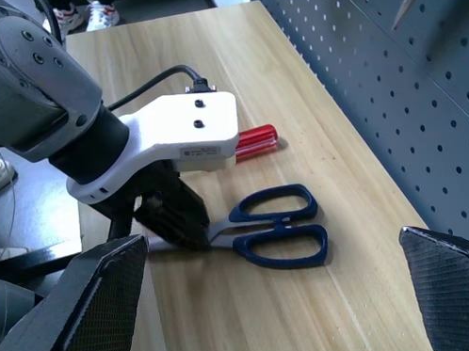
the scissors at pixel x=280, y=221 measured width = 9.2 cm
